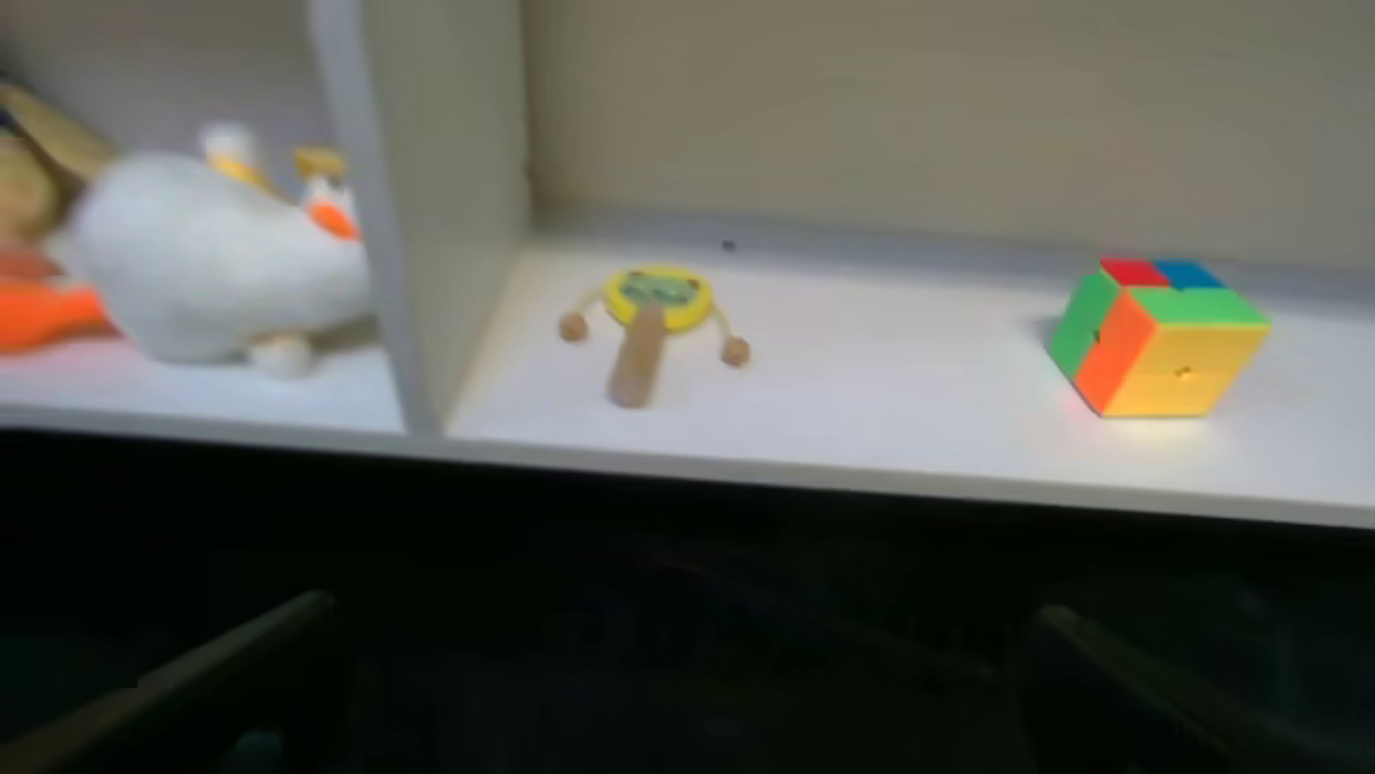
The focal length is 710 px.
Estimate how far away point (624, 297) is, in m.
0.326
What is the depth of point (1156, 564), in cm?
34.3
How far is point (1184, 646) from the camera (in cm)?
30.9
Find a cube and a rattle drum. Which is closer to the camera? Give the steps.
Cube: pixel (1154, 334), depth ≈ 26.8 cm
Rattle drum: pixel (652, 319), depth ≈ 31.3 cm
Comparison: 26.8 < 31.3
Closer: cube
